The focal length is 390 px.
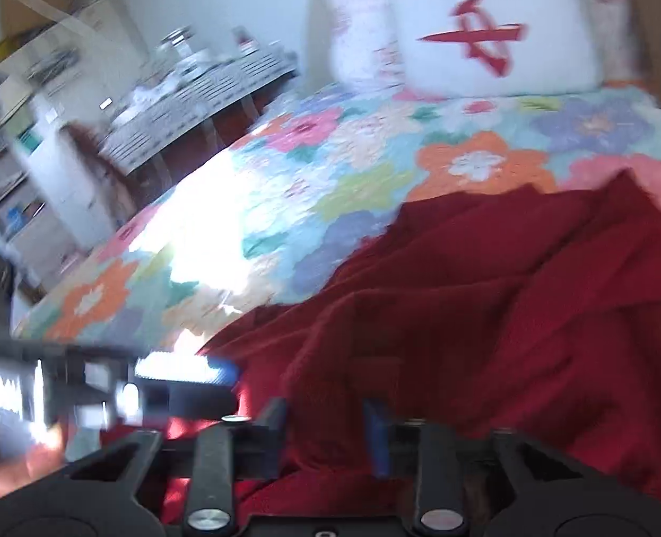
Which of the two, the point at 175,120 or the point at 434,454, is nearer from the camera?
the point at 434,454

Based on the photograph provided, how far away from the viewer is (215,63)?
1290 millimetres

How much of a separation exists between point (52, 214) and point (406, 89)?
271.9 cm

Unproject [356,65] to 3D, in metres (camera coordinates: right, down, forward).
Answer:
(0.054, -0.421, 0.740)

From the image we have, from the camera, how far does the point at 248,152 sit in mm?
716

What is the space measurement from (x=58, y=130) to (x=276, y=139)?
1418 mm

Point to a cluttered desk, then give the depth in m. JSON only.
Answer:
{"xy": [201, 87], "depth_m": 1.173}

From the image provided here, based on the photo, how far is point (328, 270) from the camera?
1.216ft

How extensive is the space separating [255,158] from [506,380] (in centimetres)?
59.9

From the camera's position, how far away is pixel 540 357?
0.594 ft

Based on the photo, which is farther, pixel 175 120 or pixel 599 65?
pixel 175 120

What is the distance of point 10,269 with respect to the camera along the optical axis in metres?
0.18

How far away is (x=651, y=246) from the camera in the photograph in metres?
0.21

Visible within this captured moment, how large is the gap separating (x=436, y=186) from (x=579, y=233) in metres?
0.17

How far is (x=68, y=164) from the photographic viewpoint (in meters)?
1.56

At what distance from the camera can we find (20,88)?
1.85 metres

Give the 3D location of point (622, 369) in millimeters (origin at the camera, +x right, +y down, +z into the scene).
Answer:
(158, 49, 166)
